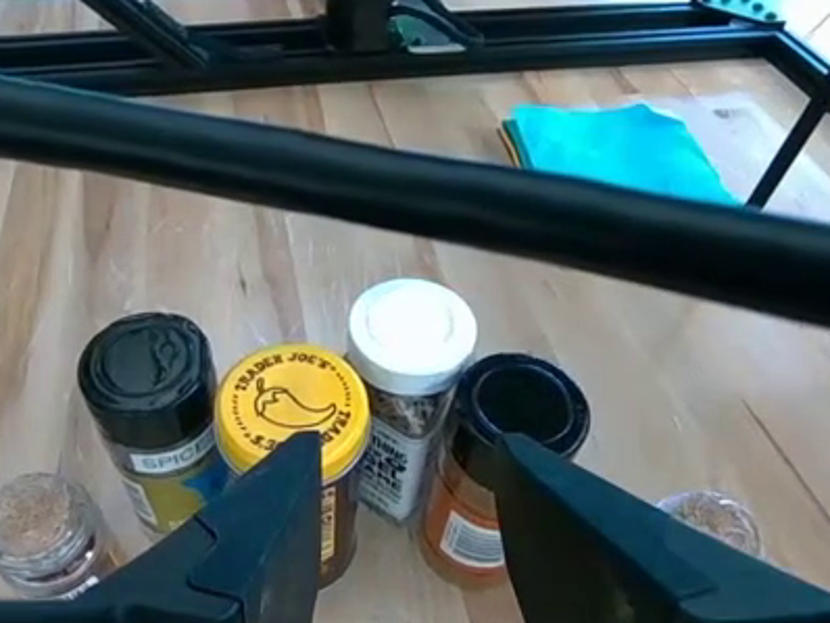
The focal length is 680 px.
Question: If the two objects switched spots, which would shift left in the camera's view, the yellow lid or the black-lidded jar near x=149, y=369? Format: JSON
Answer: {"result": "the yellow lid"}

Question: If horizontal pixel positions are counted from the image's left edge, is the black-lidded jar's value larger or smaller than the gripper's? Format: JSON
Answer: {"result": "smaller"}

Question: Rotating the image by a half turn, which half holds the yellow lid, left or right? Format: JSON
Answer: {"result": "right"}

